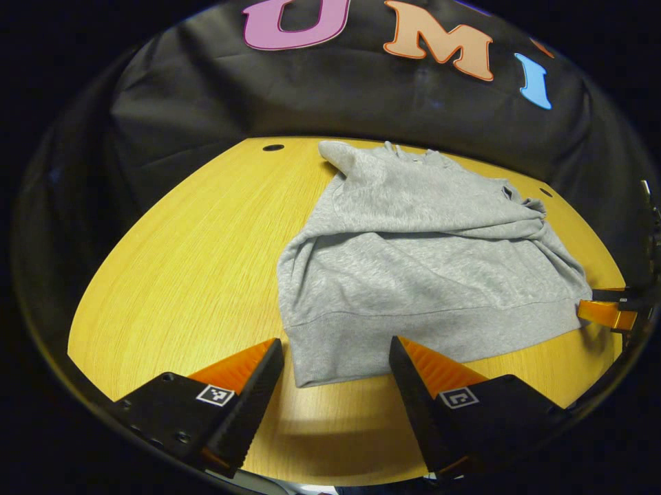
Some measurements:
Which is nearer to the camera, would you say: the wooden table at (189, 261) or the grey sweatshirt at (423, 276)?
the grey sweatshirt
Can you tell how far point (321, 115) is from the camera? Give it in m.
roughly 0.487 metres
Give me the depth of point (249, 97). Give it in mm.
roughly 439 millimetres
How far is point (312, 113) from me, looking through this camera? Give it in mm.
roughly 483 millimetres
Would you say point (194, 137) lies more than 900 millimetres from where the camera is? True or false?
false
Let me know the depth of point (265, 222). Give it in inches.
roughly 9.8 inches
